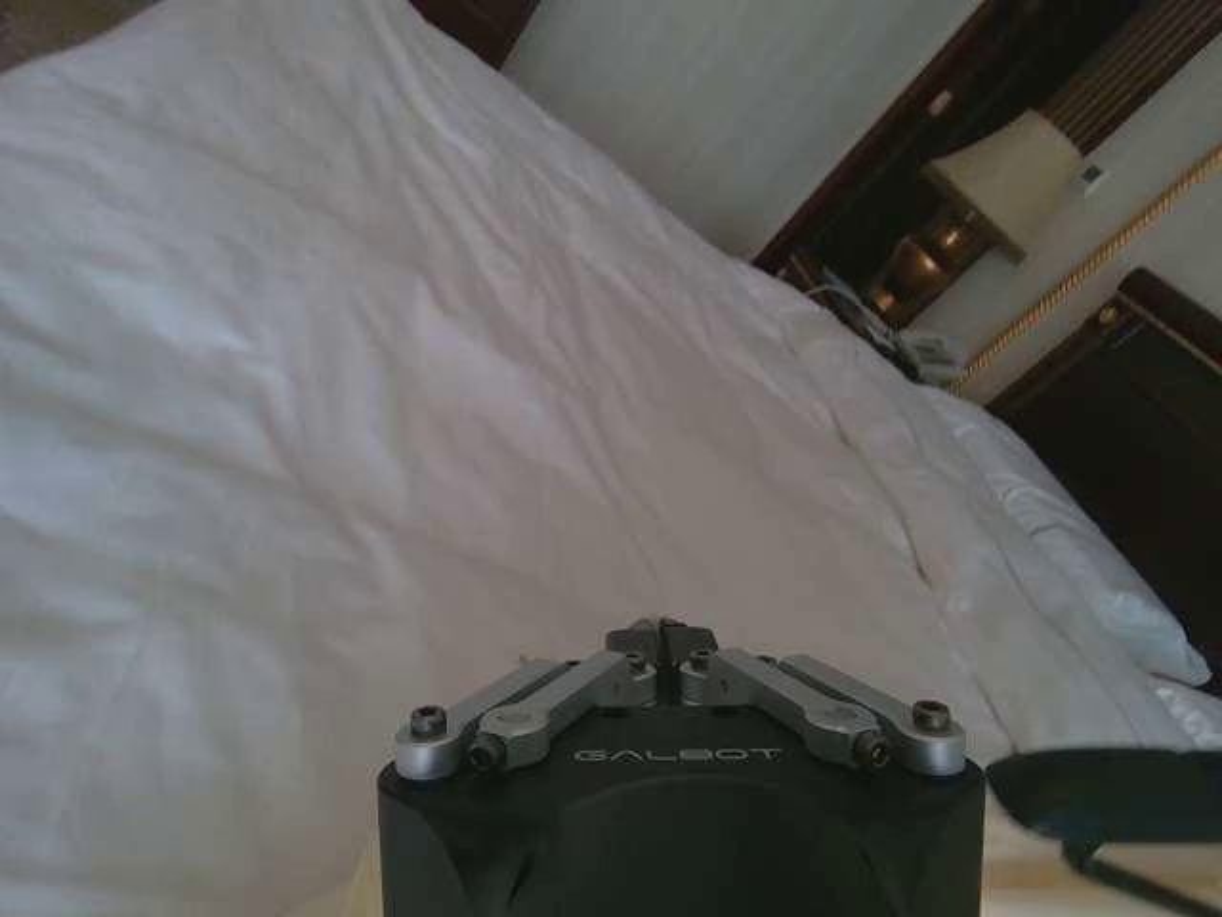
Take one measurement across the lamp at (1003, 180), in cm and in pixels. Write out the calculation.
Real size ≈ 31.7 cm
Opposite edges: (975, 210), (1054, 128)
Size in the image = sqrt((1054 - 975)^2 + (210 - 128)^2) = 114 px
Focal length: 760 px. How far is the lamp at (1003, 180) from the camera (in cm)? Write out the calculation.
Distance from the camera = focal length * real size / size in the image = 760 * 31.7 / 114 = 211.3 cm
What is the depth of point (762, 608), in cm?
67.4
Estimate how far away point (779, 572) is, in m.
0.740
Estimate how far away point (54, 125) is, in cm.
49.6
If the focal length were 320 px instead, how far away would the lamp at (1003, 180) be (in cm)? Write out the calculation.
Distance from the camera = focal length * real size / size in the image = 320 * 31.7 / 114 = 89.0 cm
